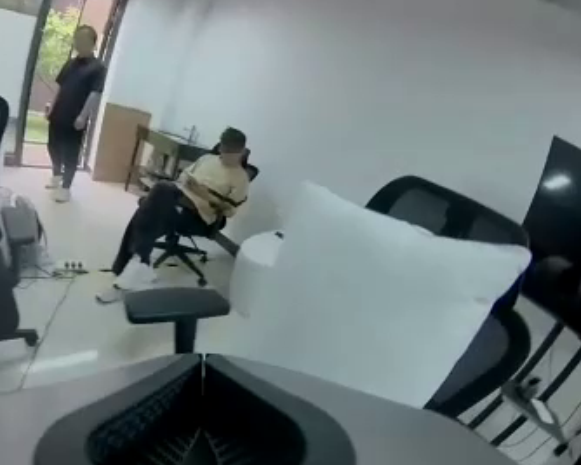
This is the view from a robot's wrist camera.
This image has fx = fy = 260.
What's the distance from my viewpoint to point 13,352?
63 cm
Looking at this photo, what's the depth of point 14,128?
175 cm
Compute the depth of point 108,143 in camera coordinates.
253 cm
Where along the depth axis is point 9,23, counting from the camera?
123 cm
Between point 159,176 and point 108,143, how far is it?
85 cm
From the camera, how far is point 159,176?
257 cm
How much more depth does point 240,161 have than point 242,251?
32 cm
